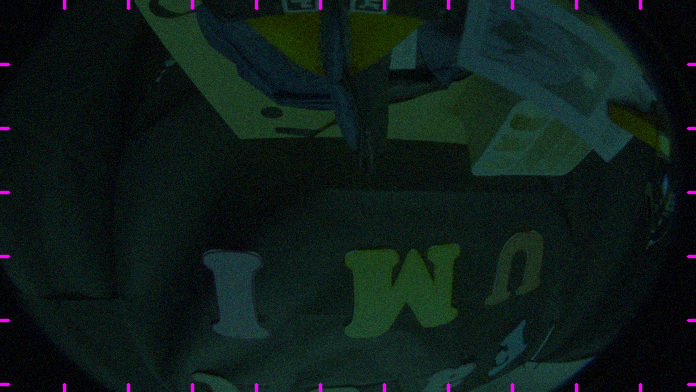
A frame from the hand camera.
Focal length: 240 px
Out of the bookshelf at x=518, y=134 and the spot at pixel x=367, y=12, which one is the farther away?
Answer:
the bookshelf at x=518, y=134
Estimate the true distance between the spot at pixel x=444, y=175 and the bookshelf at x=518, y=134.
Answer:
0.341 meters
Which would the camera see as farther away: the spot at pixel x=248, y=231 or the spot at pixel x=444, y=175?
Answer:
the spot at pixel x=444, y=175
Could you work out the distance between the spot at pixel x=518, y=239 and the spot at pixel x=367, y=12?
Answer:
0.896 meters
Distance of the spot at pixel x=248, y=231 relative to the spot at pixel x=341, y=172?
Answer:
0.306 meters
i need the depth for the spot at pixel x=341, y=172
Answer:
0.647 meters
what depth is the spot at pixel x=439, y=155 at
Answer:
0.718 meters
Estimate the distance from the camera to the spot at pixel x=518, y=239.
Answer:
0.672 meters
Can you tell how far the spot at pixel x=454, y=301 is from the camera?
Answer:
0.640 meters
